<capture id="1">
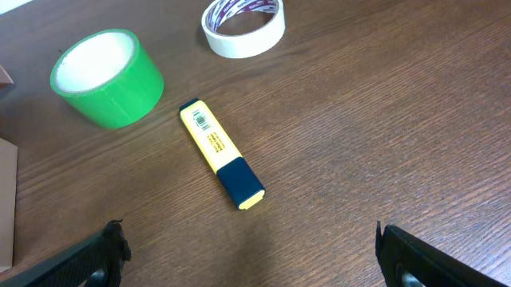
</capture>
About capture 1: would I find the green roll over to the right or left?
left

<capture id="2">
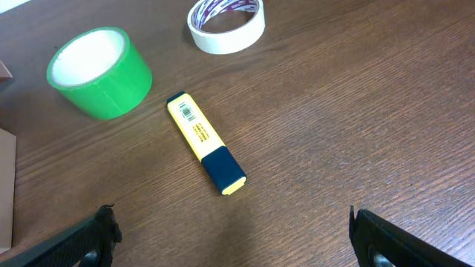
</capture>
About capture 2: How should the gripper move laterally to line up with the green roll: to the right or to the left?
left

